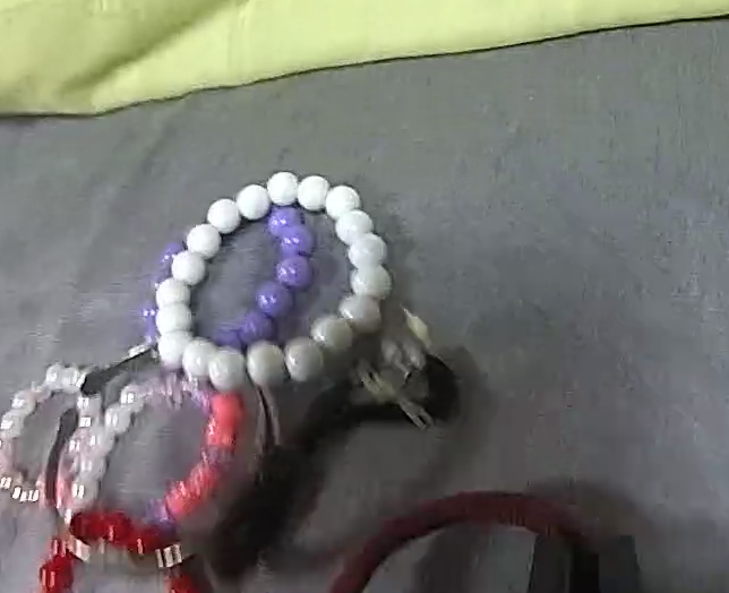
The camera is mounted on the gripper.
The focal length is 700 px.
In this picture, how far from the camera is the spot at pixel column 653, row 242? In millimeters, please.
158mm
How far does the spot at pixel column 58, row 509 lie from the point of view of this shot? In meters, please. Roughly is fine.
0.18m
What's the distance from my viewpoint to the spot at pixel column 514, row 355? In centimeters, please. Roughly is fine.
15cm
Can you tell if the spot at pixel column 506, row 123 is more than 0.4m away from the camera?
No
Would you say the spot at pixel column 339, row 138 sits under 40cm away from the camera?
Yes
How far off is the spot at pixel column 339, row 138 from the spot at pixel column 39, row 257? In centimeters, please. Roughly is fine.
13cm
